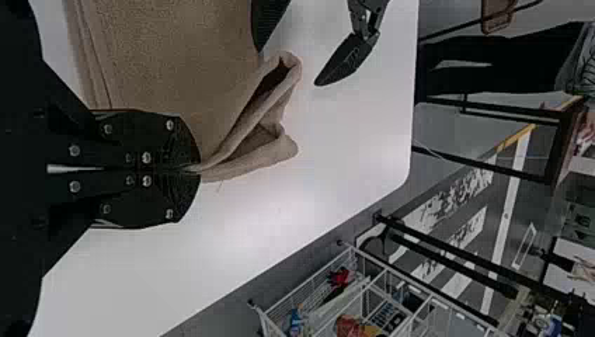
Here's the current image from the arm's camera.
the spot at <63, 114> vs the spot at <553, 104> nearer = The spot at <63, 114>
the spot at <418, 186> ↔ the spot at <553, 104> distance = 3.858 meters
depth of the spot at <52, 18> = 0.253 meters
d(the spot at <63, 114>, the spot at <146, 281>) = 0.311 meters
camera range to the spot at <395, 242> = 2.482 meters
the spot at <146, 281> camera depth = 0.365 meters
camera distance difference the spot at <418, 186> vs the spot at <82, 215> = 2.502 meters
